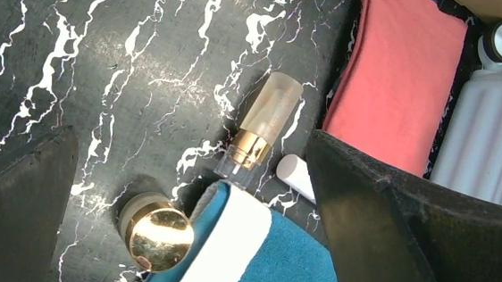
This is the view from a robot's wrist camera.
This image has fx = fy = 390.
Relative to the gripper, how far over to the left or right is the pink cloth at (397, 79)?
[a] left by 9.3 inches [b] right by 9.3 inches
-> [b] right by 9.3 inches
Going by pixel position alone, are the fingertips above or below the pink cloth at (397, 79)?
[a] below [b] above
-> [a] below
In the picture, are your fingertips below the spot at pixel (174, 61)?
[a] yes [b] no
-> [a] yes
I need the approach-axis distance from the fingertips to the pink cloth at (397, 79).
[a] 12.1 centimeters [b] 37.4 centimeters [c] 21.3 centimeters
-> [c] 21.3 centimeters
